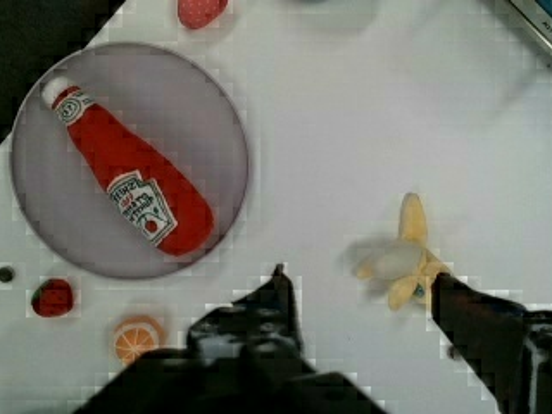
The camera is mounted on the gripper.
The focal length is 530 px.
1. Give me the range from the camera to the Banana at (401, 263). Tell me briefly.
Close to 58.0 cm.
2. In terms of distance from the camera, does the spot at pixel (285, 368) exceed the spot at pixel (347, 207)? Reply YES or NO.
NO.
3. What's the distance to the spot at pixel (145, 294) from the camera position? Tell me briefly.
Close to 57.3 cm.
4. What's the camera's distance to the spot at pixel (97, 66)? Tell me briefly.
Around 55.7 cm.
